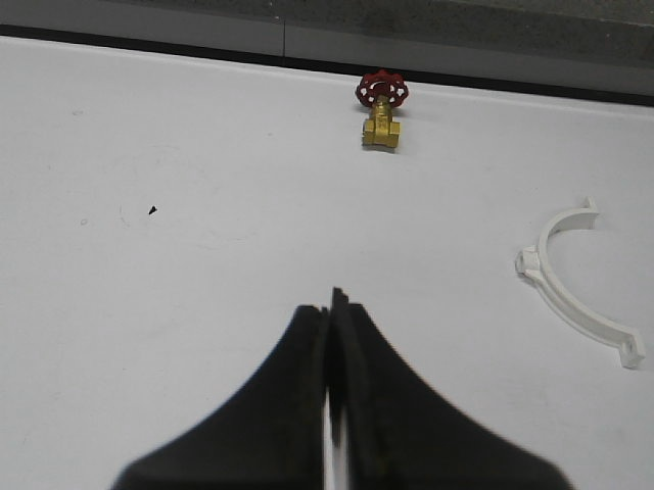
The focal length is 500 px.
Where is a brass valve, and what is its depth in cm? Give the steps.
Pixel: (382, 91)
Endpoints: (371, 144), (386, 72)
Span in the image = √((386 - 371)² + (144 - 72)²) = 74 px
Actual span ≈ 7.1 cm
Distance from the camera = focal length × actual span / span in the image = 500 × 7.1 / 74 = 48.0 cm
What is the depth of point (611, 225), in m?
0.446
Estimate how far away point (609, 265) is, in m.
0.415
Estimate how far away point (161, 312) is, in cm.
35.0
